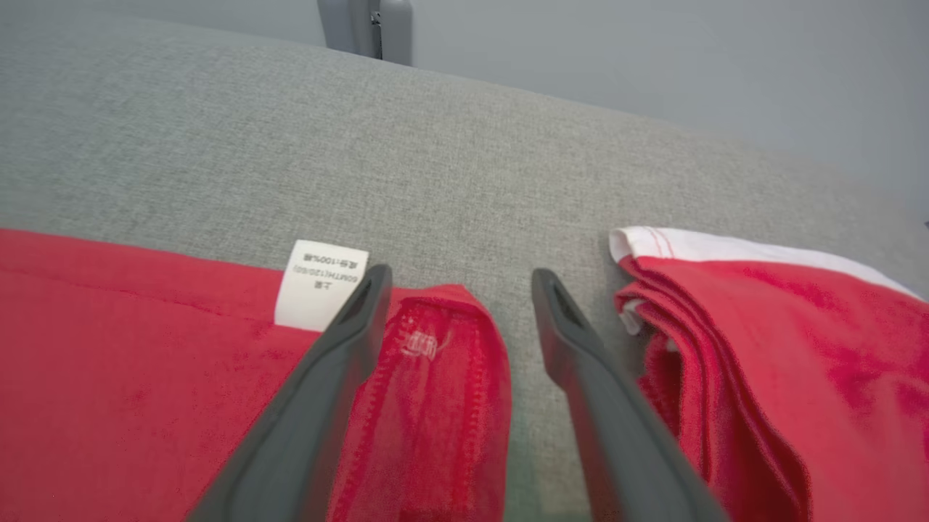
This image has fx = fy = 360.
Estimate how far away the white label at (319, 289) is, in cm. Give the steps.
True span ≈ 3.2 cm
Edges: (312, 330), (329, 244)
Span in the image = sqrt((329 - 312)^2 + (330 - 244)^2) = 88 px
Depth = focal length * true span / span in the image = 360 * 3.2 / 88 = 13.1 cm
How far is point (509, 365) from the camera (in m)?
0.13
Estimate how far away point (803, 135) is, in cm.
49.8
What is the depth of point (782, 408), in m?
0.08
